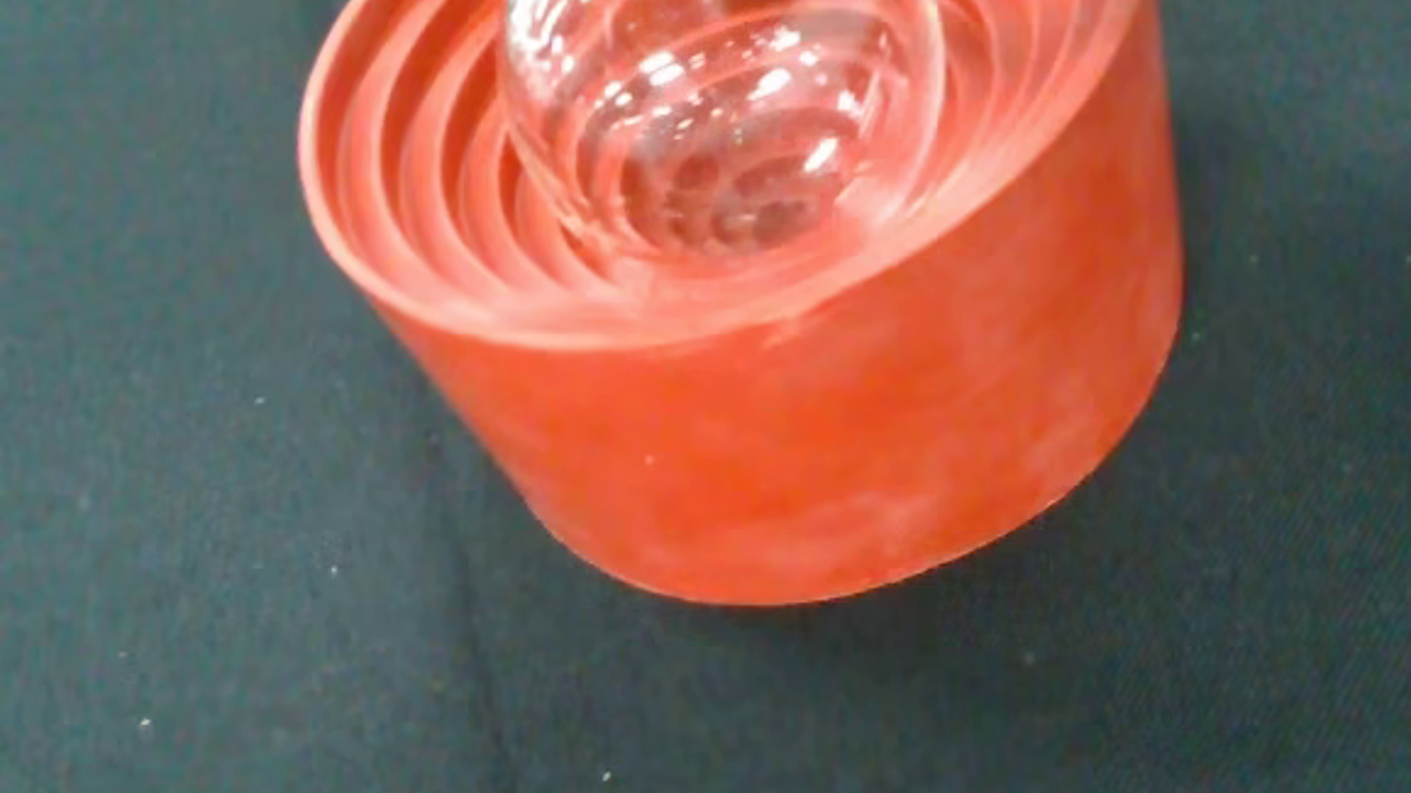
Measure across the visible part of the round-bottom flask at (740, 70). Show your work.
Physical size ~ 4.8 cm
Opposite edges: (501, 70), (943, 70)
Size in pixels = 943 - 501 = 442 px
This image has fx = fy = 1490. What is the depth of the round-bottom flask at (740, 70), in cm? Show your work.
Distance from the camera = focal length * physical size / size in pixels = 1490 * 4.8 / 442 = 16.2 cm
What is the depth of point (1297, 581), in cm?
15.9
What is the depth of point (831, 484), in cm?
15.5
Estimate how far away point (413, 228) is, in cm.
16.5
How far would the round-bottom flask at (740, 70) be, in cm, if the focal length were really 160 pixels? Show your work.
Distance from the camera = focal length * physical size / size in pixels = 160 * 4.8 / 442 = 1.7 cm
